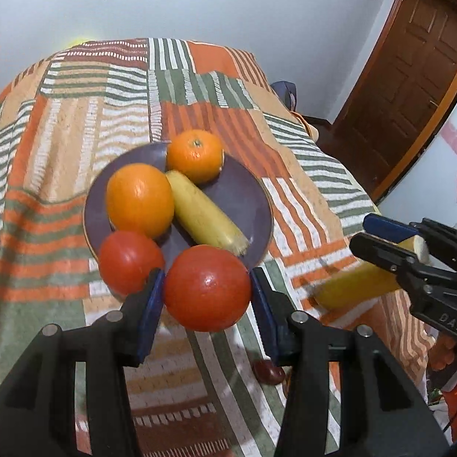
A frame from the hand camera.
Compared with the red tomato @ (x=206, y=281), the cloth @ (x=90, y=115) sits to the left in the photo.
Relative to the red tomato @ (x=206, y=281), the dark purple plate @ (x=237, y=192) in camera depth is farther.
toward the cloth @ (x=90, y=115), the camera-relative depth direction for the red tomato @ (x=206, y=281): farther
Which way the cloth @ (x=90, y=115) moves to reach the dark purple plate @ (x=237, y=192), left or right in the image: right.
